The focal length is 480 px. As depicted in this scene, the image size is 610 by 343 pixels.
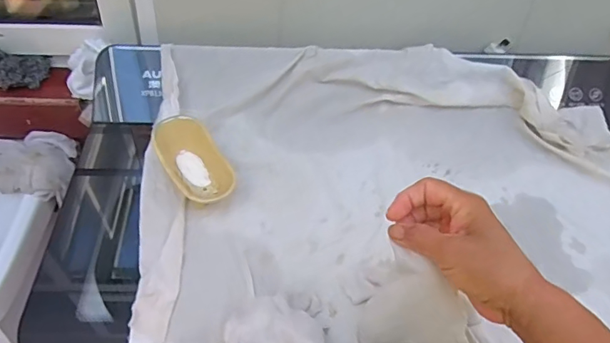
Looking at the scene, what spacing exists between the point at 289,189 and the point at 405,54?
307mm

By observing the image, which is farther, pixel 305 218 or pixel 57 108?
pixel 57 108

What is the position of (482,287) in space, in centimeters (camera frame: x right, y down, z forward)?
(12.9, 8.5, 36.0)

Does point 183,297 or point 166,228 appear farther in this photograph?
point 166,228

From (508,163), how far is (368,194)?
22.6cm

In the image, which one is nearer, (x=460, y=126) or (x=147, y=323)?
(x=147, y=323)

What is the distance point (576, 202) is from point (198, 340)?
1.761ft

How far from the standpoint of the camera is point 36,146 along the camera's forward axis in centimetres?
85.6

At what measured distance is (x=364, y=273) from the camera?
0.575m

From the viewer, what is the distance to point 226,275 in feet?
1.836

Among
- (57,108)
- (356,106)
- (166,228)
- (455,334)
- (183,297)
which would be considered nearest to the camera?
(455,334)

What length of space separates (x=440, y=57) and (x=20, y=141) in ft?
2.515

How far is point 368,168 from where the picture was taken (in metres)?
0.702

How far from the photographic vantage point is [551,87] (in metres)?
0.801

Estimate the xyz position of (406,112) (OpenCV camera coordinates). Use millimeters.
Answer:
(158, -92, 770)

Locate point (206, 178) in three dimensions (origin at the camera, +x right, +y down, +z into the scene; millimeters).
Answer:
(-134, 9, 640)

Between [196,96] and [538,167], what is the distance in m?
0.524

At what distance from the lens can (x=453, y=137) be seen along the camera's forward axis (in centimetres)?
75.3

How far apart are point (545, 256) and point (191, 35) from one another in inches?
24.45

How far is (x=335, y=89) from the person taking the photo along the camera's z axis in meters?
0.765

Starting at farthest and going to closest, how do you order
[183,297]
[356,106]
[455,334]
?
[356,106] → [183,297] → [455,334]

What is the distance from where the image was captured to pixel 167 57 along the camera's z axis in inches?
29.11

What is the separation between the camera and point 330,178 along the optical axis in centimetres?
68.2
